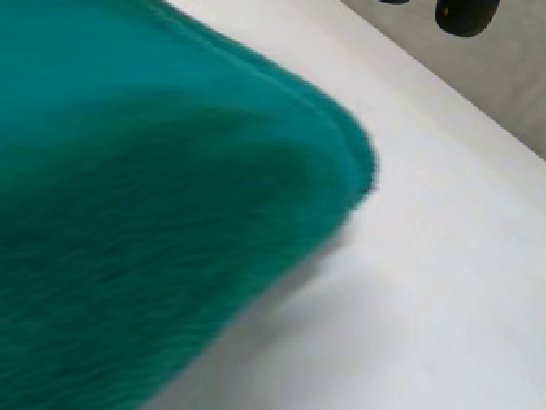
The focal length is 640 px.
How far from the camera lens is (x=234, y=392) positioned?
7.84 inches

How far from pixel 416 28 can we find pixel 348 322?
1.825 feet

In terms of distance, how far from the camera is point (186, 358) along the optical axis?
0.636 ft

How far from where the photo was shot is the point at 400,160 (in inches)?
17.06

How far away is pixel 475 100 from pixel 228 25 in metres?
0.34

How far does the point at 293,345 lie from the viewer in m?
0.23

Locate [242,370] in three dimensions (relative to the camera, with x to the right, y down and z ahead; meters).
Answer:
(-0.010, 0.053, 0.209)

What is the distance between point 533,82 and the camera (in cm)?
67.3

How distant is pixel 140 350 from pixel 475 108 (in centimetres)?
59.4

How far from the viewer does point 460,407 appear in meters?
0.26

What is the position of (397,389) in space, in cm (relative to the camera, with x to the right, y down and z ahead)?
(4.5, 6.7, 24.4)

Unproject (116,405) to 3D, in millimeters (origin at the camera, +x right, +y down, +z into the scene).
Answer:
(-41, 53, 167)

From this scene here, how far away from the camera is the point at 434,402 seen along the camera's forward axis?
0.25 meters

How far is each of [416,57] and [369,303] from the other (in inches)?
20.59

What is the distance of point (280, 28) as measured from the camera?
53.8 cm

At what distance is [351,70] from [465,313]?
283 mm

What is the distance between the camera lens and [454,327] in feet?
0.98

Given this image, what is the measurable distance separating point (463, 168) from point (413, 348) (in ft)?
0.83
